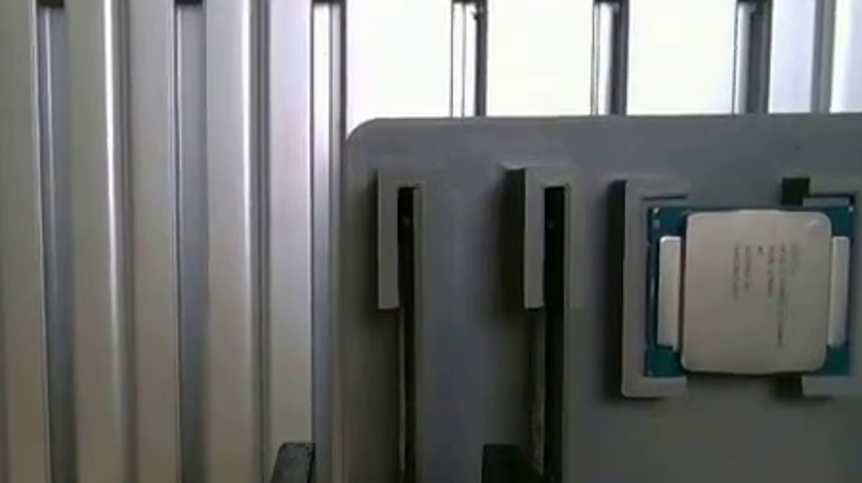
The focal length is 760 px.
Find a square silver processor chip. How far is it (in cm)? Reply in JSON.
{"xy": [757, 264], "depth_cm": 19.2}
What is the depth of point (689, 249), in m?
0.192
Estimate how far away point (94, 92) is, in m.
0.217
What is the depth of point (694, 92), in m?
0.211
